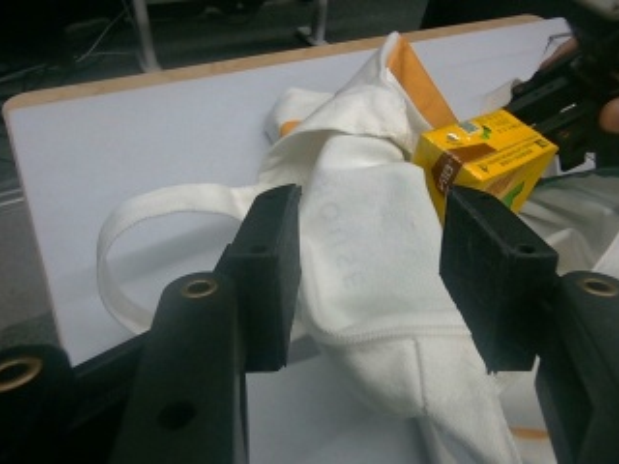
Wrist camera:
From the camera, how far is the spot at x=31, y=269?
approx. 1101 mm

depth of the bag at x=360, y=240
approx. 186 mm

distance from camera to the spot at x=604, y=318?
approx. 63 mm

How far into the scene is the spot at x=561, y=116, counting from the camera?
approx. 253 mm

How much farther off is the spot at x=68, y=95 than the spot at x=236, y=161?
approx. 77 mm

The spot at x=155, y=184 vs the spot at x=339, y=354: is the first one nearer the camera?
nope

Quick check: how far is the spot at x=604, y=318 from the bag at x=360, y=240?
approx. 125 mm

